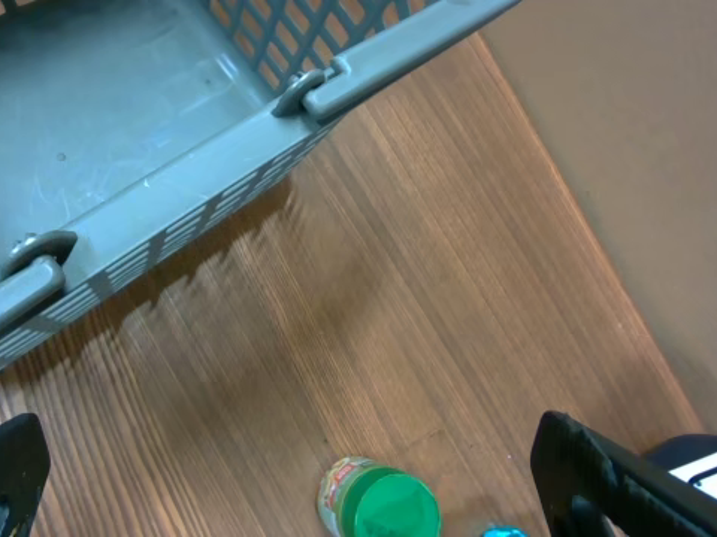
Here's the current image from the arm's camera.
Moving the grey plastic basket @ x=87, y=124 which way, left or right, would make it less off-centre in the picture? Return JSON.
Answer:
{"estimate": "right"}
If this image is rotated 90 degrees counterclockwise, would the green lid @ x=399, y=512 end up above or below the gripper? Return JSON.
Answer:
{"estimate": "above"}
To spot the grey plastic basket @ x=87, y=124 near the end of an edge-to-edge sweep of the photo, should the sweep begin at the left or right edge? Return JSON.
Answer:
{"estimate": "right"}
